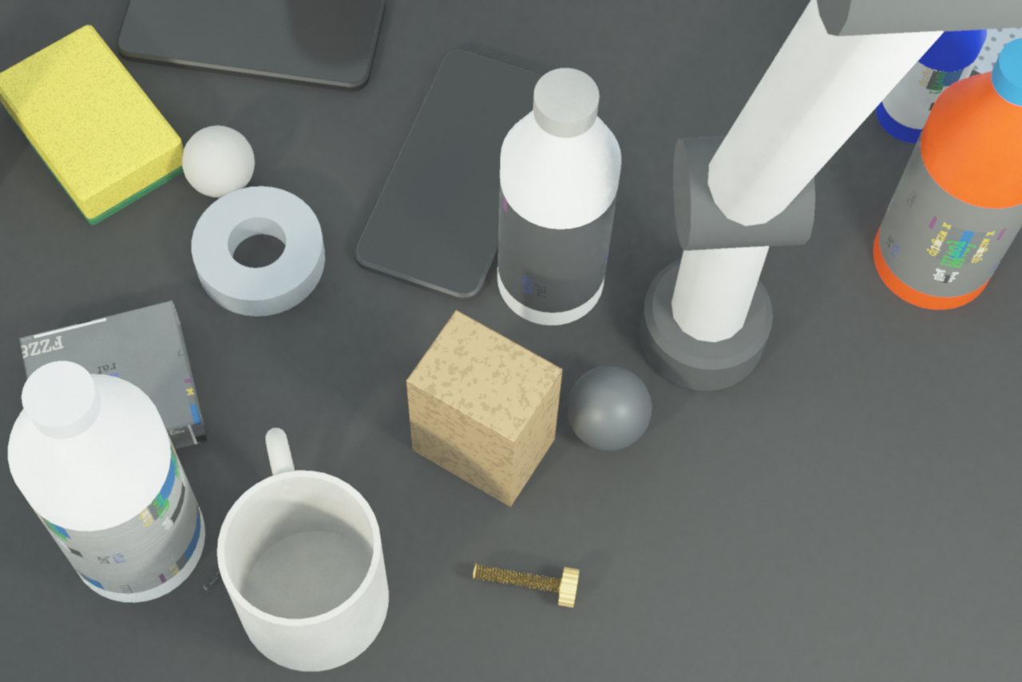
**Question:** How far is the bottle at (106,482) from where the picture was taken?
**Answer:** 72.5 centimetres.

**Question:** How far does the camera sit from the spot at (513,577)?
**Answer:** About 84.3 centimetres from the camera.

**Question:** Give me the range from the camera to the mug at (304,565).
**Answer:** 85.2 centimetres from the camera.

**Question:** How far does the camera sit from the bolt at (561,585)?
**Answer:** 83.5 centimetres, roughly.

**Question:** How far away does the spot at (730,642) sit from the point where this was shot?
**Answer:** Maybe 84.3 centimetres.

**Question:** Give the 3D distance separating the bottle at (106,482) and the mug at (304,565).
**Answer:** Looks like 15.4 centimetres.

